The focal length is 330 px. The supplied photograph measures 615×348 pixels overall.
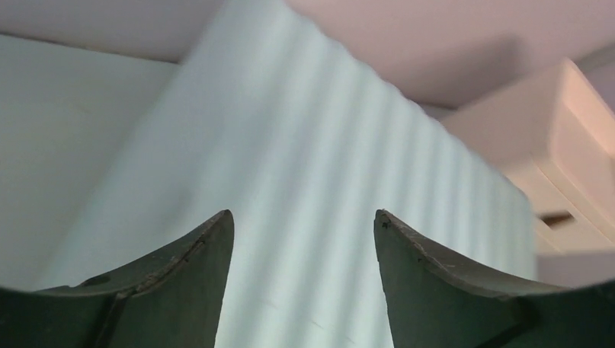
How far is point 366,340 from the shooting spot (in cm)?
19.4

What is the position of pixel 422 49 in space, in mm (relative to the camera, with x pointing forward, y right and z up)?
(548, 192, 208)

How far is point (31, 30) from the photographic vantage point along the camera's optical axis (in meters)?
0.36

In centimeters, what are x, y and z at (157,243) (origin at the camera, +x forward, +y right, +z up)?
(14.6, -6.8, -3.1)

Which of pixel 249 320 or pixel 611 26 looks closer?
pixel 249 320

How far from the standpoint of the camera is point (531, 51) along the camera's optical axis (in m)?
0.62

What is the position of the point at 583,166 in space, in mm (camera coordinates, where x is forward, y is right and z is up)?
(517, 439, 12)

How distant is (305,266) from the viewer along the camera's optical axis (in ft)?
0.61

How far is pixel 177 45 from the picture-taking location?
0.43m

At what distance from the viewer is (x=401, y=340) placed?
10.7 cm

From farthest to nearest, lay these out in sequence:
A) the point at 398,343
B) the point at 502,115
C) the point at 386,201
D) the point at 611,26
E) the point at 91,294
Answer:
1. the point at 611,26
2. the point at 502,115
3. the point at 386,201
4. the point at 398,343
5. the point at 91,294

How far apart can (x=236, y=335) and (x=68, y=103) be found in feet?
1.14

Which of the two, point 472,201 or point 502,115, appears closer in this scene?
point 472,201

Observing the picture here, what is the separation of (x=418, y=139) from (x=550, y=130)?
0.28 metres

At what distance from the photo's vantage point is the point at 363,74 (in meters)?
0.26

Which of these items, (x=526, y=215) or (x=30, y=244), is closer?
(x=30, y=244)

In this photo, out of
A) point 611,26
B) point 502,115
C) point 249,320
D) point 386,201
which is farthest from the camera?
point 611,26

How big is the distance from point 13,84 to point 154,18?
0.16m

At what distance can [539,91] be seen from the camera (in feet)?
1.61

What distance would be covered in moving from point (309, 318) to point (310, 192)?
0.235ft

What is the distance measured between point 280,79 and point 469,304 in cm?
17.8

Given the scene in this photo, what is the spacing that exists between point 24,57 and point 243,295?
38.1cm

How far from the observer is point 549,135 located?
1.427ft
